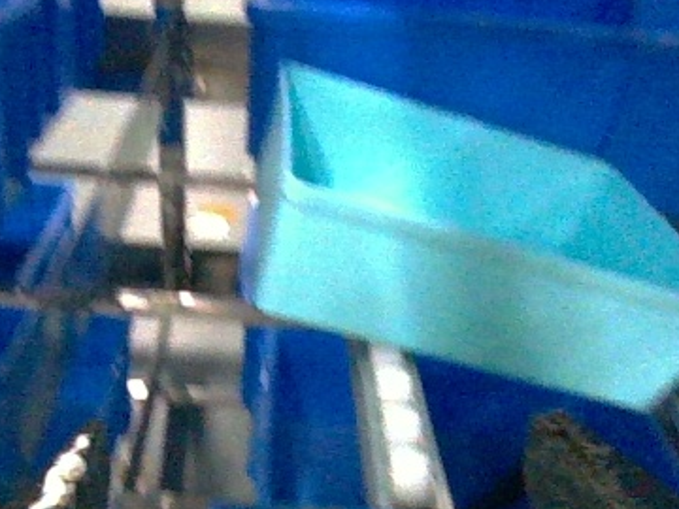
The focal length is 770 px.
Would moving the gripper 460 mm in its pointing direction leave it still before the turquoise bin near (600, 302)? No
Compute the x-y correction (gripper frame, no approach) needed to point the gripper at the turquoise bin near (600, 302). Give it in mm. Right by 210 mm and down by 189 mm
